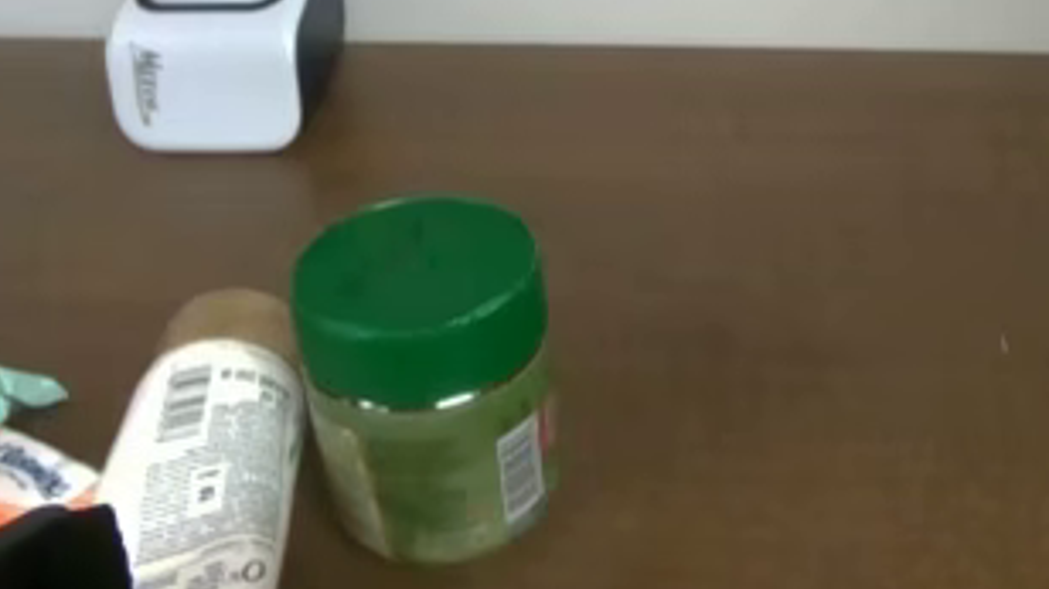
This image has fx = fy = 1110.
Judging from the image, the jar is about 3.9 inches long.
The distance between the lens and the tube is 11.3 inches.
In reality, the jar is 2.4 inches wide.
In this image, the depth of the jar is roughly 11.3 inches.
